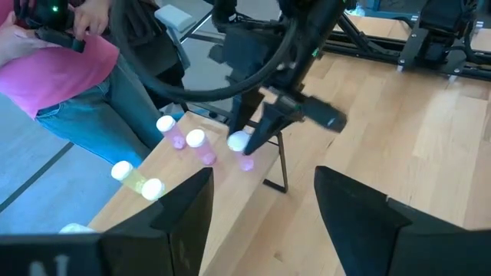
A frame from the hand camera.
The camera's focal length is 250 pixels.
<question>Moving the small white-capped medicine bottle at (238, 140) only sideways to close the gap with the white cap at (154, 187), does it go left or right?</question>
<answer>left</answer>
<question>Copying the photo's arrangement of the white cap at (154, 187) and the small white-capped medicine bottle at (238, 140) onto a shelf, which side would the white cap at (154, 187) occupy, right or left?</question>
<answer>left</answer>
